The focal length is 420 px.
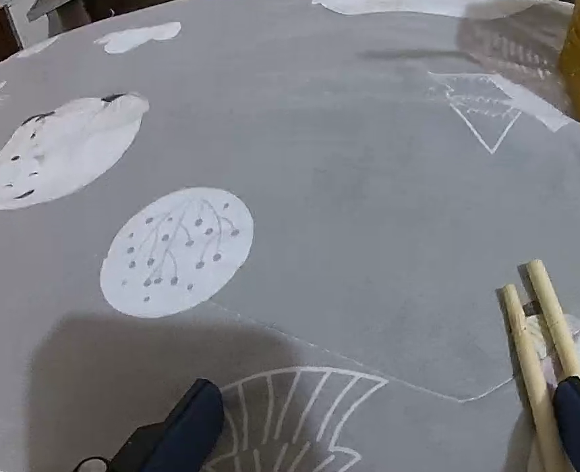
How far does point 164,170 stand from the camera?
17.9cm

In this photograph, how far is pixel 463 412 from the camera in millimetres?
98

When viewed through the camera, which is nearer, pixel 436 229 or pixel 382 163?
pixel 436 229

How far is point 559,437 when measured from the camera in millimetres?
86

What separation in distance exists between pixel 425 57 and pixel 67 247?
8.00 inches

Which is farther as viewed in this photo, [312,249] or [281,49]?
[281,49]

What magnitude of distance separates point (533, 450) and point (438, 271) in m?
0.06

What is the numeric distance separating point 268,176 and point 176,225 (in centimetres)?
4.1

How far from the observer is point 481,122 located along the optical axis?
0.558 feet

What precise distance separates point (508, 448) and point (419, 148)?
0.392 feet

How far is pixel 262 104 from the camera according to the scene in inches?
7.82

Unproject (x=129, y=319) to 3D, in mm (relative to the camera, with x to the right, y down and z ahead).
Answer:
(-56, 27, 135)

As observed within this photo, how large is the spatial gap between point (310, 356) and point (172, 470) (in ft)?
0.17

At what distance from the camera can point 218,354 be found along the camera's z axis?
0.400ft

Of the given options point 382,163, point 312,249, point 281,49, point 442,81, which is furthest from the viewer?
point 281,49

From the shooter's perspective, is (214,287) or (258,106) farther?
(258,106)

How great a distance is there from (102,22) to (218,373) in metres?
0.37

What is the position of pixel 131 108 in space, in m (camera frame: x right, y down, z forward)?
(-0.093, -0.072, 0.220)

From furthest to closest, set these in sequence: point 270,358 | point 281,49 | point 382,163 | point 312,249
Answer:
1. point 281,49
2. point 382,163
3. point 312,249
4. point 270,358

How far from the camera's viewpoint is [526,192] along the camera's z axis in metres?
0.14

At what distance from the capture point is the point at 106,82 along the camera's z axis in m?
0.25

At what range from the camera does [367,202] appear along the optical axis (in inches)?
5.89

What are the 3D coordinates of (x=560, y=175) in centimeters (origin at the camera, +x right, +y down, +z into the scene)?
(11.0, -2.7, 14.5)
